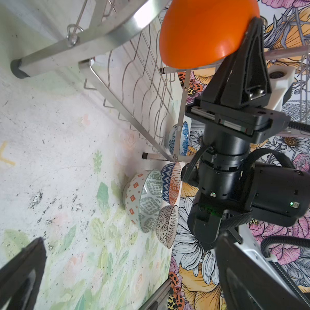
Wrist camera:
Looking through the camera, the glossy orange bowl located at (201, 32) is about 17.4 cm away.
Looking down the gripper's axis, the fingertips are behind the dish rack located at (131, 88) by 30.6 cm.
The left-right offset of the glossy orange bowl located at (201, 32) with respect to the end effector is 7.2 cm to the right.
